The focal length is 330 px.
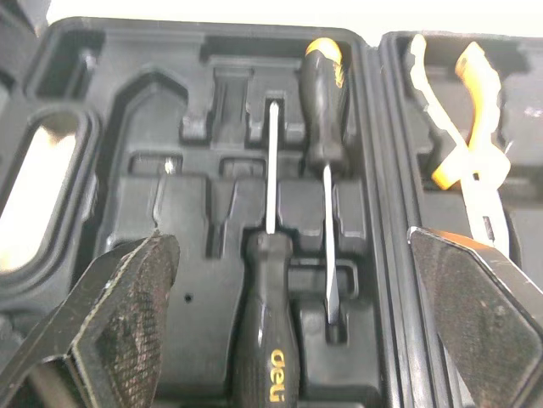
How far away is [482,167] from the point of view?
6.70 inches

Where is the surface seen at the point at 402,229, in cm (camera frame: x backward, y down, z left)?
(-15.2, 1.2, -6.0)

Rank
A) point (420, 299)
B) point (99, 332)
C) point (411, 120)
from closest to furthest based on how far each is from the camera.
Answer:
point (99, 332), point (420, 299), point (411, 120)

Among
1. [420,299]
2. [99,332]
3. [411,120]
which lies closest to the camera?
[99,332]

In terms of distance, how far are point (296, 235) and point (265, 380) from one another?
6.1 centimetres

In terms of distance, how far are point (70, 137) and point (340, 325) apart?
6.04 inches

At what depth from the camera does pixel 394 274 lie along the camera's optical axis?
5.65 inches

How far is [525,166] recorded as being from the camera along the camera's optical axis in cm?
17.5

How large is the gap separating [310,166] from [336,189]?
0.061 ft

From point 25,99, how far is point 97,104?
0.107ft

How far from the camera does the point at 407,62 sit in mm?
195

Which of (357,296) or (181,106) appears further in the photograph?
(181,106)

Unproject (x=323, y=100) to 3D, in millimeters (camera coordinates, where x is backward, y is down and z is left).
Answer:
(-182, -55, -29)

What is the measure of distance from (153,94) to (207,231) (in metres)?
0.095

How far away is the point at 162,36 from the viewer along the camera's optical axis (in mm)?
203

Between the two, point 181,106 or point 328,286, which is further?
point 181,106

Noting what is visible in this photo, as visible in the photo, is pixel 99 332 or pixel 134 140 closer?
pixel 99 332

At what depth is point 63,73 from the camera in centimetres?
19.3

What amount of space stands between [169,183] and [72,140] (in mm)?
52

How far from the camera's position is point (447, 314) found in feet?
0.271

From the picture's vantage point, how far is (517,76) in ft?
0.649

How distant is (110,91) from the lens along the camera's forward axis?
7.20 inches

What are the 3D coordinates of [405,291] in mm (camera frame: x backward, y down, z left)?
(-140, 37, -57)
